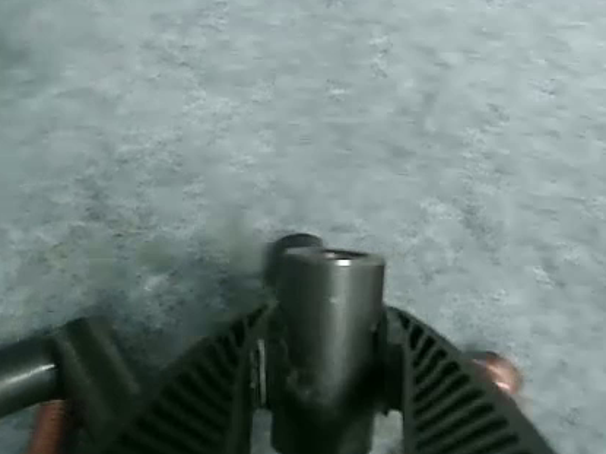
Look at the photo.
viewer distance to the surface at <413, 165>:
24.6 cm.
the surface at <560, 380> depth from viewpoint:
19.6 cm.
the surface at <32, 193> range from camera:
22.8 cm.
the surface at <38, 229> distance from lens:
21.9 cm.
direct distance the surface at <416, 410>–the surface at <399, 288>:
11.5 cm.
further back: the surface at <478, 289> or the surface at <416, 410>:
The surface at <478, 289>.
